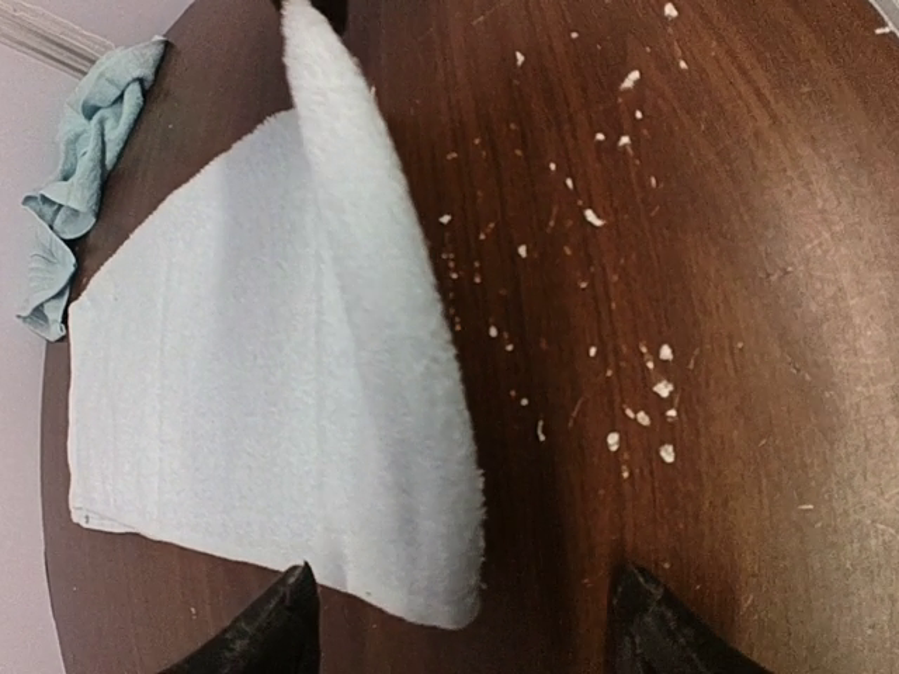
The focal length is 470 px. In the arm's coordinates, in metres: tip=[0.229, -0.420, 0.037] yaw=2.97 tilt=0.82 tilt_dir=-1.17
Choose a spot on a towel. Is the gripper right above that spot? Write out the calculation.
Towel: at (270, 414)
Spot straight below the gripper: (511, 574)
Offset right in the picture ≈ -0.092 m
Offset up in the picture ≈ 0.045 m
Picture right, in the arm's axes = (cos(yaw), sin(yaw)) = (cos(2.97), sin(2.97)) = (-0.985, 0.171)
Picture up, in the arm's axes = (-sin(yaw), cos(yaw)) = (-0.171, -0.985)
Move = offset right × picture right + offset up × picture up = -0.092 × (-0.985, 0.171) + 0.045 × (-0.171, -0.985) = (0.083, -0.060) m
New position = tip + move = (0.229, -0.420) + (0.083, -0.060) = (0.312, -0.480) m
Length of the move = √(0.083² + (-0.060)²) = 0.102 m
Lined up (within 0.02 m)? 0.102 ≥ 0.02, so no
